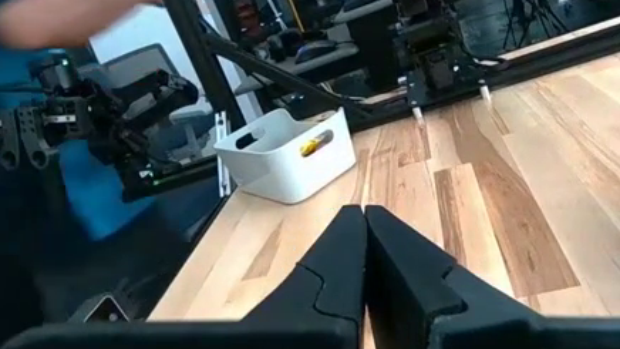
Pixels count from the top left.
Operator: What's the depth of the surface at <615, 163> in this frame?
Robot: 41.8 centimetres.
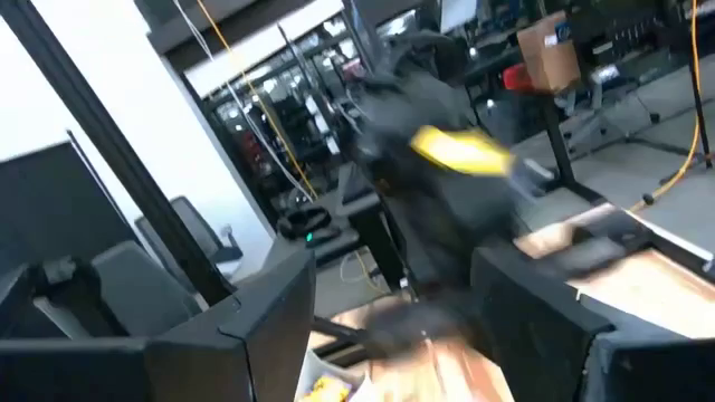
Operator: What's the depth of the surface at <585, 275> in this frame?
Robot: 62.9 centimetres.
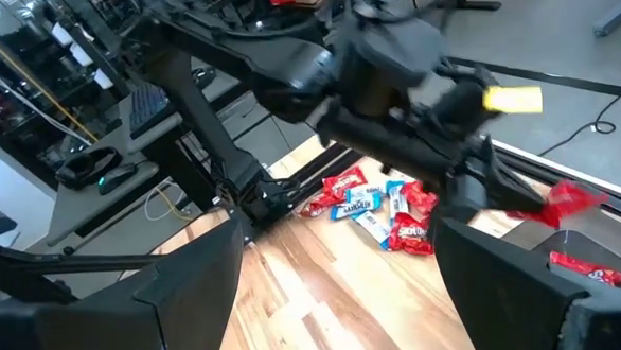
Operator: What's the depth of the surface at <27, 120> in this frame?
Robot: 301.4 centimetres.
